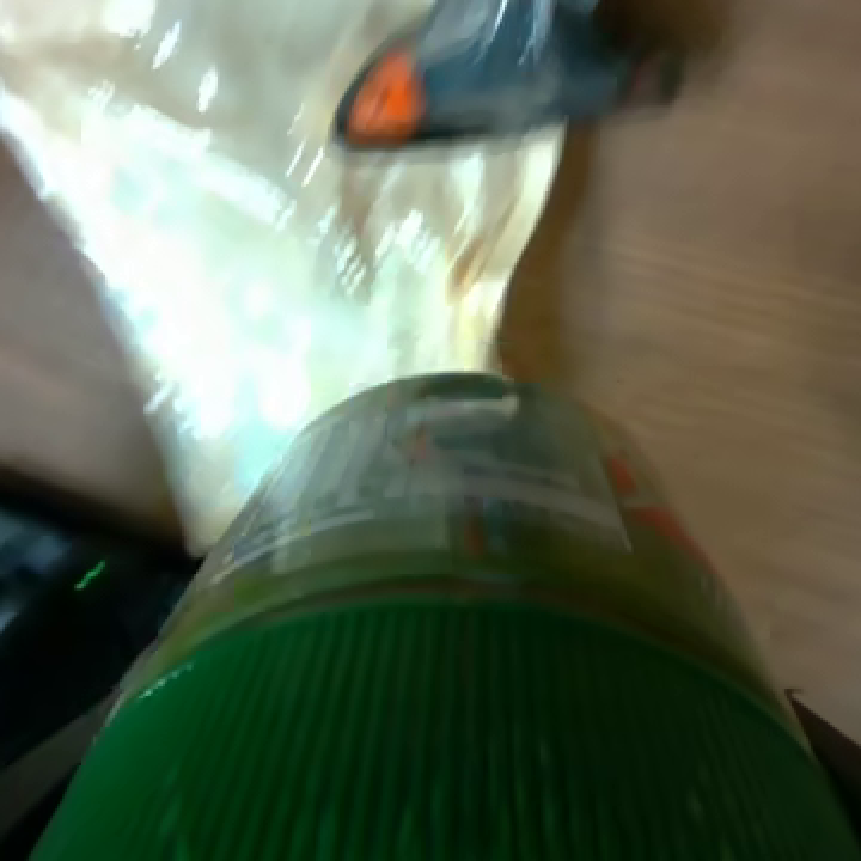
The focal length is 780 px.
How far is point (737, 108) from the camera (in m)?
0.172
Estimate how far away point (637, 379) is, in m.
0.230
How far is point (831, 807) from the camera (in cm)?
6.4
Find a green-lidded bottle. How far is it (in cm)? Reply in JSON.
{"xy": [450, 680], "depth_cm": 5.8}
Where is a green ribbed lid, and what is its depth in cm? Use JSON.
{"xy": [441, 728], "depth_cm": 5.5}
